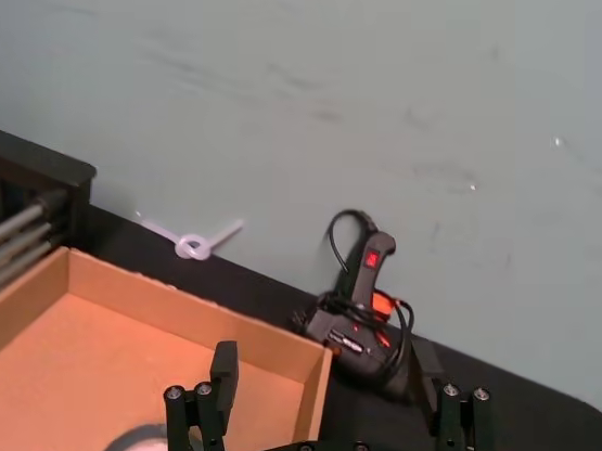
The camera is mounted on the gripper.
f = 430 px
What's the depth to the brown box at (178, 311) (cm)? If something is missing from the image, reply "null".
30.2 centimeters

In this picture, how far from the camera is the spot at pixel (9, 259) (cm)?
26.1 centimeters

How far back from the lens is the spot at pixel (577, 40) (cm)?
25.7 centimeters

